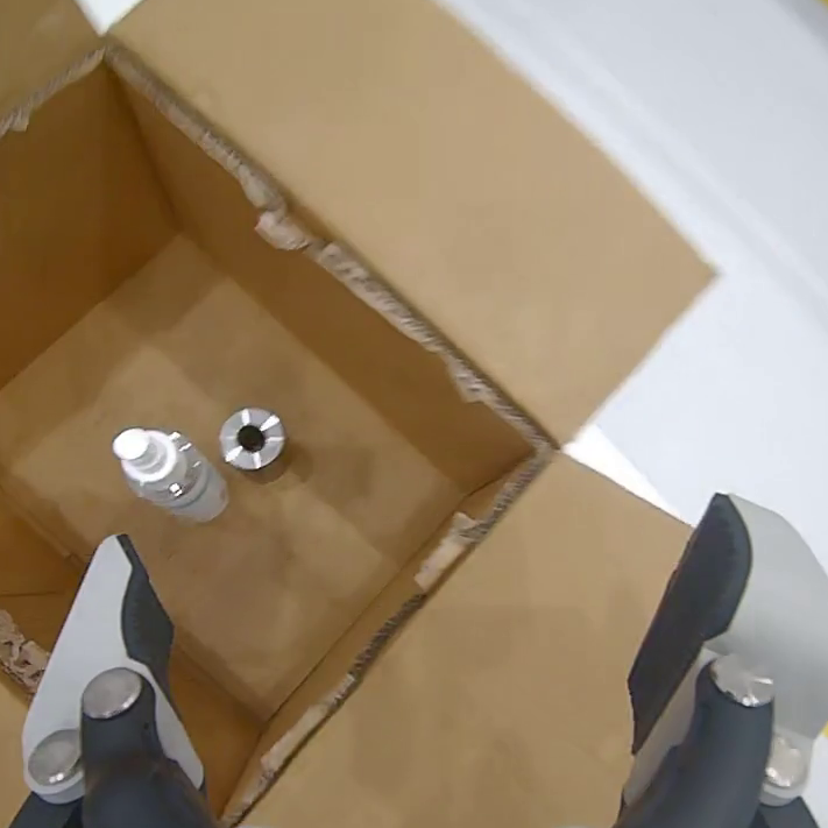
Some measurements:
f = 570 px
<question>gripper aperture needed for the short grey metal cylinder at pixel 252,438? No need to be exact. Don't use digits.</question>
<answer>Forty millimetres.</answer>
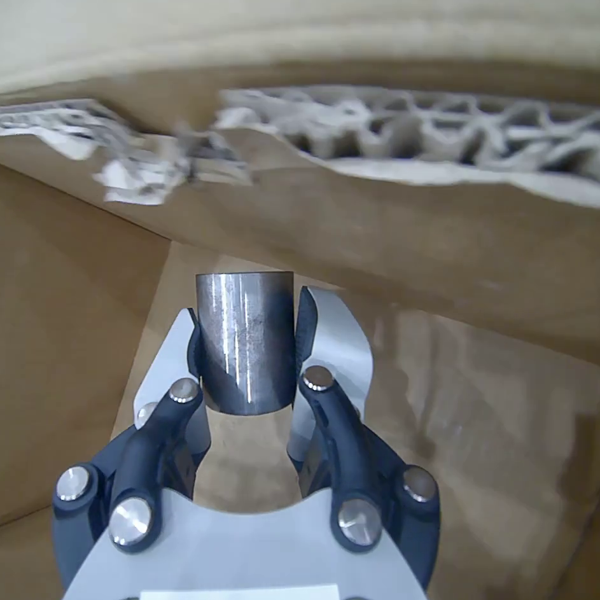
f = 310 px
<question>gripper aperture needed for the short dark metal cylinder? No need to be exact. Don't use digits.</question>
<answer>Thirty-two millimetres.</answer>
